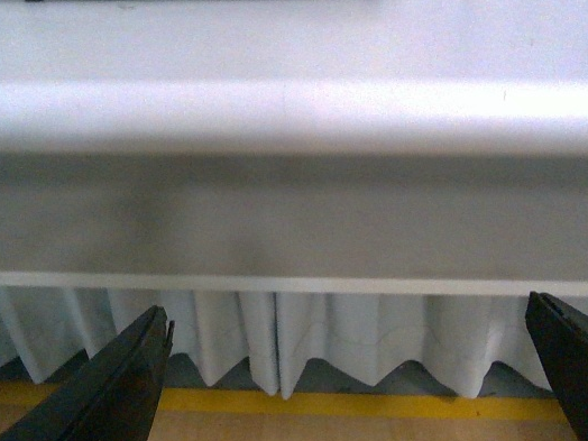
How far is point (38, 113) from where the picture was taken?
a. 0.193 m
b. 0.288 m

a.

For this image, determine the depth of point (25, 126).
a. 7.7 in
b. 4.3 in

a.

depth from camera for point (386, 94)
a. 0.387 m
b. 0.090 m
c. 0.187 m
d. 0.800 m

c.

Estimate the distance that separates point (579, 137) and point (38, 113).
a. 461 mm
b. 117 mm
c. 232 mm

c.

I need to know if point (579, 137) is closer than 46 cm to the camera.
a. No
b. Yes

b.

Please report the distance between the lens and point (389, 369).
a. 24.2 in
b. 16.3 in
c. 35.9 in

c.

